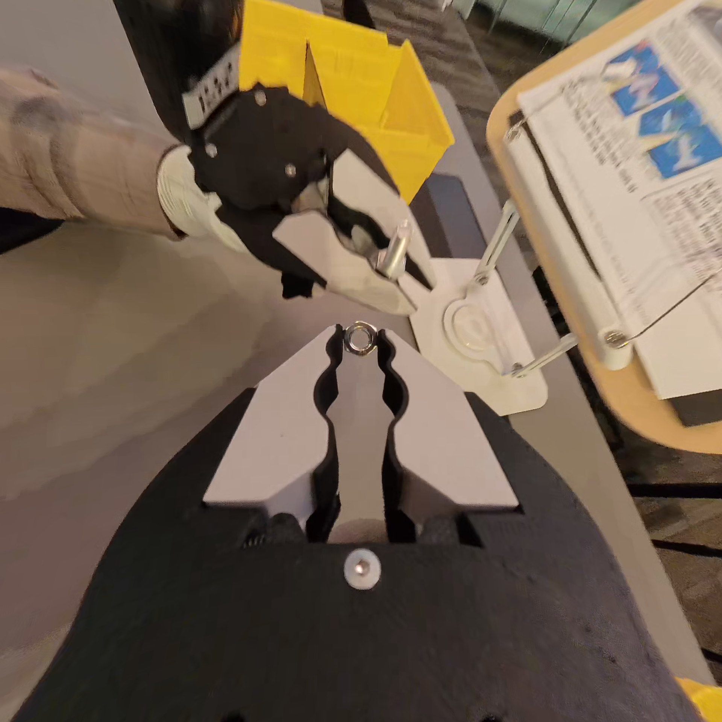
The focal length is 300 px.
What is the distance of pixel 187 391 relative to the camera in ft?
0.901

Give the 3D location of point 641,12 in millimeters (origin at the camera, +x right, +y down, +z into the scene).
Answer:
(225, -280, 243)

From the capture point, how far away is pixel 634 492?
1575mm

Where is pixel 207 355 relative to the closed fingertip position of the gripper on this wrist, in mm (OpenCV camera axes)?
(-148, 9, 139)

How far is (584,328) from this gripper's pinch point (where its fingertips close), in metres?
0.169

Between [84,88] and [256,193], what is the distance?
0.422 m

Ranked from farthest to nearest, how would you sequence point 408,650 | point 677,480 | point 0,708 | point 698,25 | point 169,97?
point 677,480
point 698,25
point 0,708
point 169,97
point 408,650

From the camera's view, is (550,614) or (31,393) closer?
(550,614)

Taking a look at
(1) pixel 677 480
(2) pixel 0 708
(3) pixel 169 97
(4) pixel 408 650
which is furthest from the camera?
(1) pixel 677 480

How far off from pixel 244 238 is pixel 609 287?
24.3cm

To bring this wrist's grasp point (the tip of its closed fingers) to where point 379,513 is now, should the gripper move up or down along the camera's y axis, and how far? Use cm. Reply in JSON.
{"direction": "down", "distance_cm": 15.6}

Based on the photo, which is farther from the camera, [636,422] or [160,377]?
[160,377]

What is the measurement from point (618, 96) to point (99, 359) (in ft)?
1.570

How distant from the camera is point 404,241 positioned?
149 millimetres

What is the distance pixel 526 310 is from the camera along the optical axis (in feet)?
1.453

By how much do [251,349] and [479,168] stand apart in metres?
0.532

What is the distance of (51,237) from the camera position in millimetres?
291

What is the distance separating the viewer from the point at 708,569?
1.695 m

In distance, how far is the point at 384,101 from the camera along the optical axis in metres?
0.487

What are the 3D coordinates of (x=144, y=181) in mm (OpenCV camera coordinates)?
(-154, -128, 216)

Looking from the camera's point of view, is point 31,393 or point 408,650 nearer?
point 408,650

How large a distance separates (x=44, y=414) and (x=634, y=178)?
1.579 ft

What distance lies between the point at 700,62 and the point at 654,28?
0.051 meters

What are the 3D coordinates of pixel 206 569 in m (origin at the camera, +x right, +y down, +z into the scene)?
(-0.025, 0.034, 0.049)

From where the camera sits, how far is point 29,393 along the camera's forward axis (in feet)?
0.792

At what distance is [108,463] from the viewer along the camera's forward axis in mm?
238

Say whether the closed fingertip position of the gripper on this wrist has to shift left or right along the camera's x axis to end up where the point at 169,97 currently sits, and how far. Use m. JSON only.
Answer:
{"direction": "left", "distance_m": 0.086}
